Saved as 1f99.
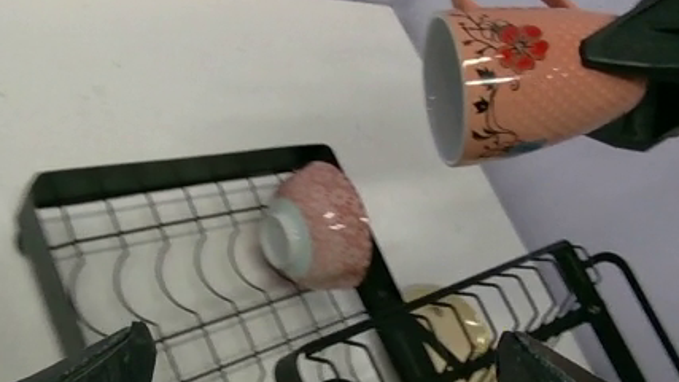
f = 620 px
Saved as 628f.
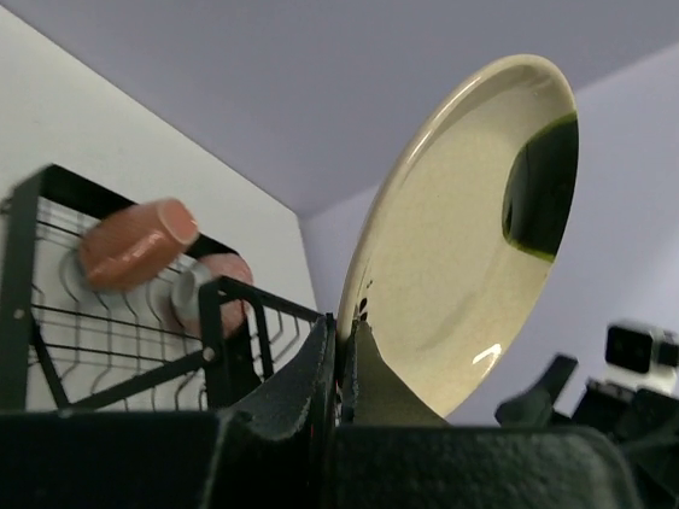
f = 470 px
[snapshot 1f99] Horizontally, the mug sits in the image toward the right.
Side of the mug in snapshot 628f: left.
